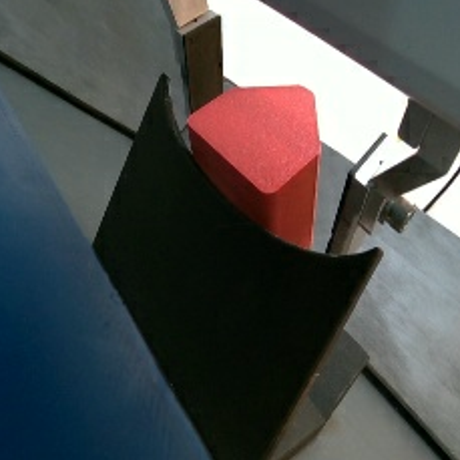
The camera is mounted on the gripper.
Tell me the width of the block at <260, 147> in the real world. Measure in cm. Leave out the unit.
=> 4.9
